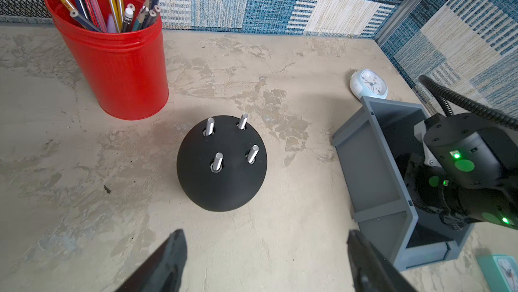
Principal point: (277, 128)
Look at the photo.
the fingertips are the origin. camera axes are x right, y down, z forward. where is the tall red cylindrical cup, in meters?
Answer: (-0.174, -0.122, 0.143)
